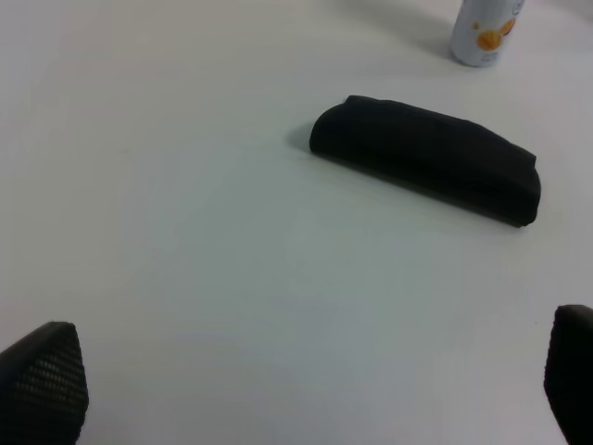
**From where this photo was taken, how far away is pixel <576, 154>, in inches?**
The camera is 18.4 in from pixel <576, 154>.

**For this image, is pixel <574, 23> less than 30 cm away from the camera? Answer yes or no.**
no

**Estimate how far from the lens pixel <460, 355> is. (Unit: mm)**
It's roughly 371 mm from the lens.

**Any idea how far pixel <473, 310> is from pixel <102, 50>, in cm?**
It comes to 39.2 cm.

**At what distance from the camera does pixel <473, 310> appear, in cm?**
Approximately 39.0 cm.

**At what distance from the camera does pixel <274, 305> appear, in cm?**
The depth is 38.7 cm.

